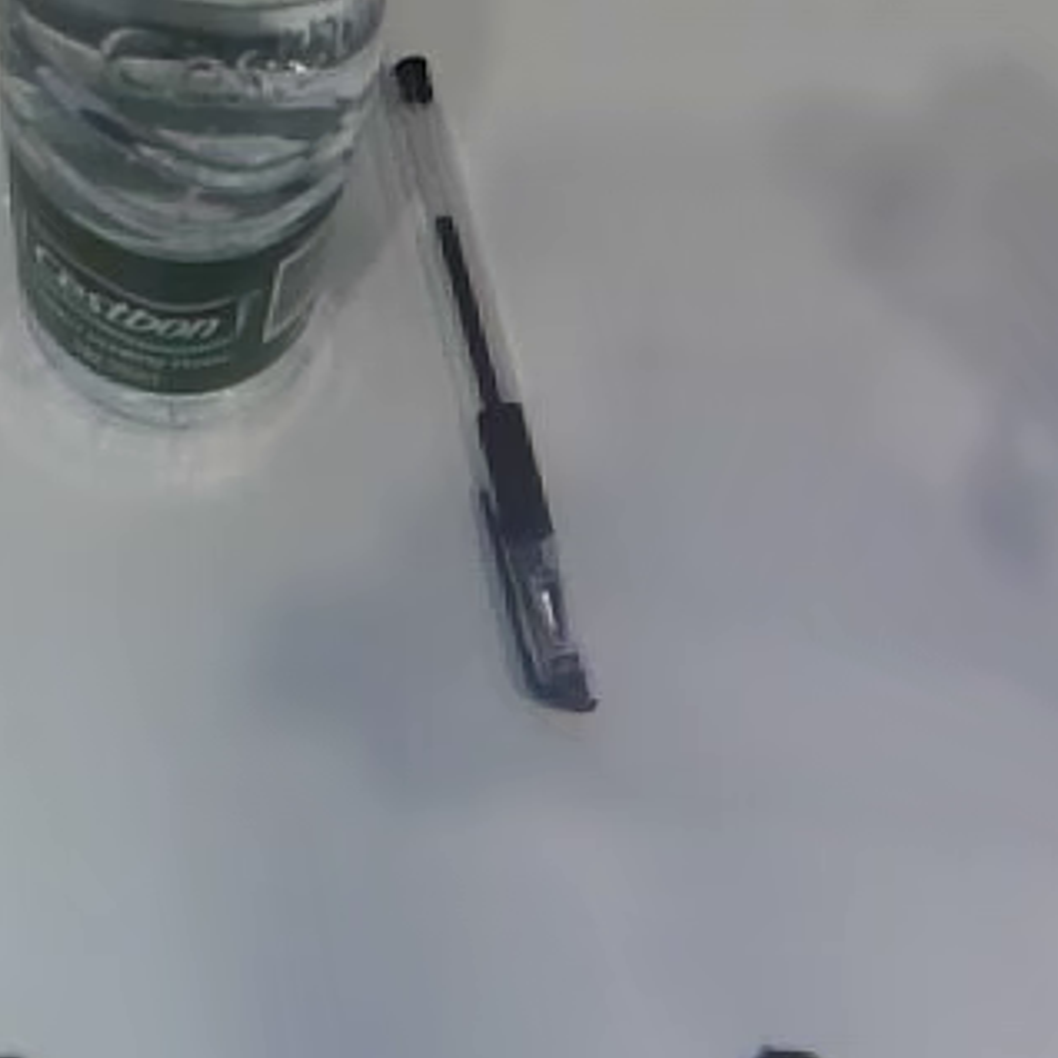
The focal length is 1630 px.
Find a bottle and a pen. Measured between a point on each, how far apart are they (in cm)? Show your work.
Bottle: pixel (181, 131), depth ≈ 24.1 cm
Pen: pixel (507, 470), depth ≈ 34.7 cm
Difference in the image plane ≈ 6.6 cm
Depth difference = 34.7 - 24.1 = 10.6 cm
Distance = √(difference in the image plane² + depth difference²) = √(6.6² + 10.6²) = 12.5 cm
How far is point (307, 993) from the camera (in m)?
0.323
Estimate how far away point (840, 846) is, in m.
0.346
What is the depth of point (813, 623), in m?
0.356
